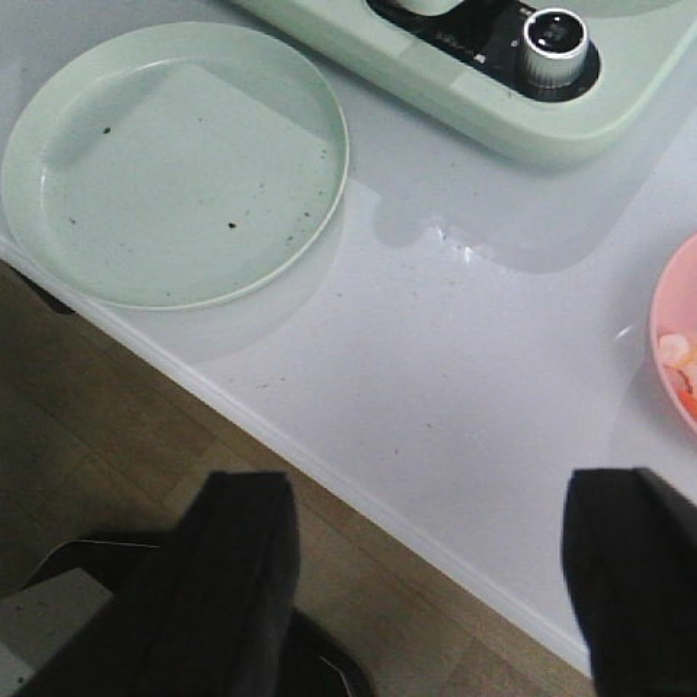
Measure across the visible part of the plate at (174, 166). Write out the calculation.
Real size ≈ 18.5 cm
Edges: (3, 165), (346, 165)
Size in the image = 346 − 3 = 343 px
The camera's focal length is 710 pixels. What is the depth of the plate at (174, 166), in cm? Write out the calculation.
Distance from the camera = focal length × real size ÷ size in the image = 710 × 18.5 ÷ 343 = 38.3 cm
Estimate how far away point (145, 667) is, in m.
0.073
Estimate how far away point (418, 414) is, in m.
0.359
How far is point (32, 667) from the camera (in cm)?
68.6
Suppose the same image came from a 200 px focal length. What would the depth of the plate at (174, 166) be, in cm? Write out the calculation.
Distance from the camera = focal length × real size ÷ size in the image = 200 × 18.5 ÷ 343 = 10.8 cm
